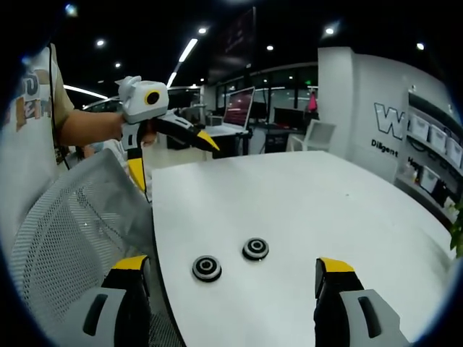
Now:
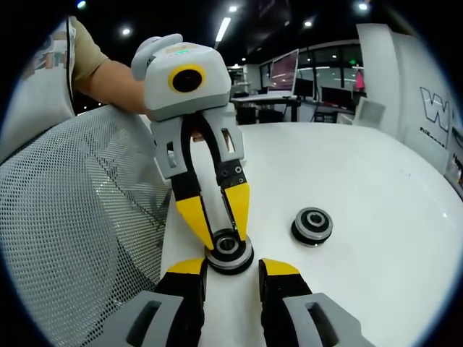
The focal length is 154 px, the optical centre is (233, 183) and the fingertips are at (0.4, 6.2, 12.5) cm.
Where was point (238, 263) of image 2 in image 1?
[213, 275]
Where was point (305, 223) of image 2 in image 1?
[250, 247]
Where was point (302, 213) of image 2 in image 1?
[248, 242]
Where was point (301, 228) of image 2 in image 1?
[247, 251]
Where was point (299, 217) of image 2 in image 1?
[246, 245]
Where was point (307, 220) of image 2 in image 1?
[251, 246]
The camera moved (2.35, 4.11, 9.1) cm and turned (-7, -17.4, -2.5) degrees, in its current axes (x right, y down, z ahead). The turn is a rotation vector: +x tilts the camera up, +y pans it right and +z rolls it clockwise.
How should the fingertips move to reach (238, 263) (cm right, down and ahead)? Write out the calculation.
Match in image 1: (213, 275)
Lens distortion: too large to triangulate
Depth by eye ≈ 11.0 cm
Right of the camera ≈ 0.4 cm
Down from the camera ≈ 6.4 cm
Offset = (right, down, depth) - fingertips = (0.4, 6.4, 11.0) - (0.4, 6.2, 12.5) = (0.0, 0.2, -1.5) cm
Between the fingers? yes
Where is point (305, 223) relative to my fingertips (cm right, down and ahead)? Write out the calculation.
Match in image 1: (250, 247)
Lens distortion: too large to triangulate
Depth by eye ≈ 13.5 cm
Right of the camera ≈ 7.1 cm
Down from the camera ≈ 3.9 cm
Offset = (right, down, depth) - fingertips = (7.1, 3.9, 13.5) - (0.4, 6.2, 12.5) = (6.7, -2.3, 1.0) cm
Between the fingers? no
